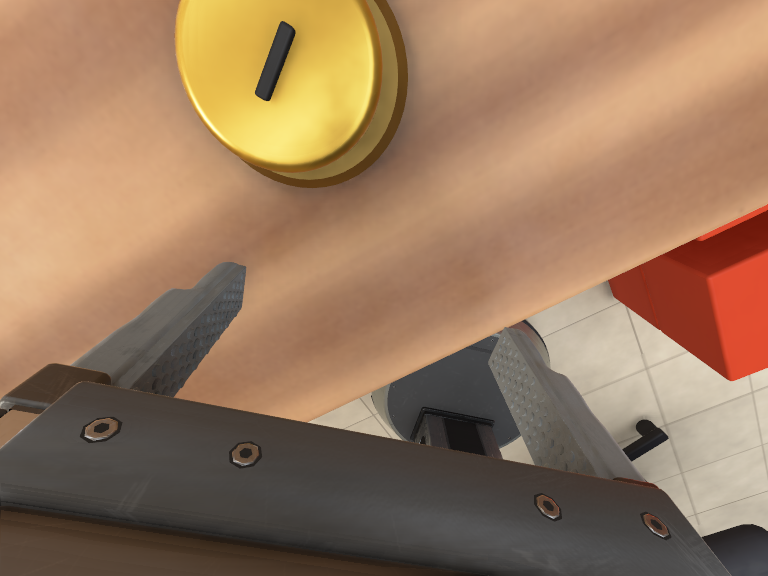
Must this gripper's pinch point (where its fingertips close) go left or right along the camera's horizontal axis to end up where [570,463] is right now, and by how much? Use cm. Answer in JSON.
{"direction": "right", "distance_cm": 5.5}

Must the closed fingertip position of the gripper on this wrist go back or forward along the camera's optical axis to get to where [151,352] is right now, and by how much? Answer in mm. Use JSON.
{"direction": "back", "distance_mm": 66}

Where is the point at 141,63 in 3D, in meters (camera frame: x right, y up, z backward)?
(-0.094, 0.087, -0.138)

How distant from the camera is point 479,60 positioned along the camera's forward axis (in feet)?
0.455

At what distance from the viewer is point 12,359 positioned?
19.4 cm

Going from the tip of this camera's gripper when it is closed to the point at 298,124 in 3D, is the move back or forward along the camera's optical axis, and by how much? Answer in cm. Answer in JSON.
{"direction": "back", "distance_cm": 4.5}

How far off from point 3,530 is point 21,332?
211 mm

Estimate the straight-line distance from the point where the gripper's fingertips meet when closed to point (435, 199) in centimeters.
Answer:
6.0

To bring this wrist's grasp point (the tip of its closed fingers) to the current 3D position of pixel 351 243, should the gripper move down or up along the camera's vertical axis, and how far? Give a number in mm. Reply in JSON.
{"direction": "up", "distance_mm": 34}

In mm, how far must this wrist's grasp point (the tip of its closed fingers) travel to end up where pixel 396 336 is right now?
42

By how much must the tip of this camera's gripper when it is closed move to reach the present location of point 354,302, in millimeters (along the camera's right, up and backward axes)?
(-11, 5, -30)

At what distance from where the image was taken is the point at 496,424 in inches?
42.70

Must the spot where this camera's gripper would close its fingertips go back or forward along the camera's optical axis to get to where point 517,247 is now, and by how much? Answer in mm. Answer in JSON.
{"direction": "forward", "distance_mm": 19}

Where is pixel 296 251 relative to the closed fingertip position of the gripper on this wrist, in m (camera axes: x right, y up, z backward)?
(-0.038, 0.030, -0.018)

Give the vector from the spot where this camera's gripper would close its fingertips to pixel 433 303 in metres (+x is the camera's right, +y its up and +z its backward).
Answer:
(0.029, 0.005, -0.031)

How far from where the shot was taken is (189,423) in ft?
0.185

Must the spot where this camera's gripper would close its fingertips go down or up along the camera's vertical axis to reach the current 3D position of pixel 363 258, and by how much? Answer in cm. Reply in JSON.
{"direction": "up", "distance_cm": 2.7}

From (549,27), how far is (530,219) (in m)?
0.074

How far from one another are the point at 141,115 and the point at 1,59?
0.052 m

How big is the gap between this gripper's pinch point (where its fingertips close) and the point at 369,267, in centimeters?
3.2
